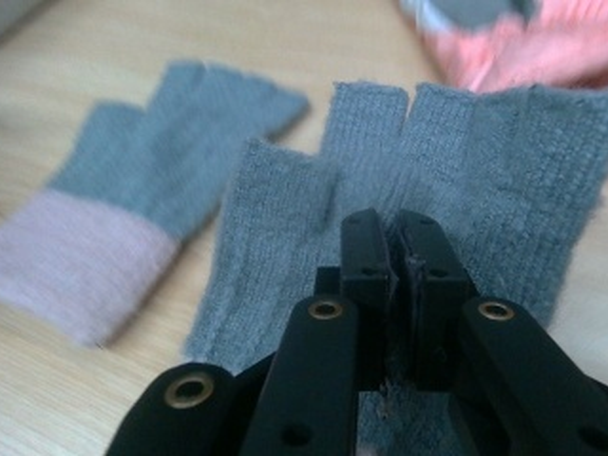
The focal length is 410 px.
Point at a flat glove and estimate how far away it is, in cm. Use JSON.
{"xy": [122, 219], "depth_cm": 16.9}
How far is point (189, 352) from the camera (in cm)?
14.9
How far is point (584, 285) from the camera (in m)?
0.152
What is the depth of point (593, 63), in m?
0.140
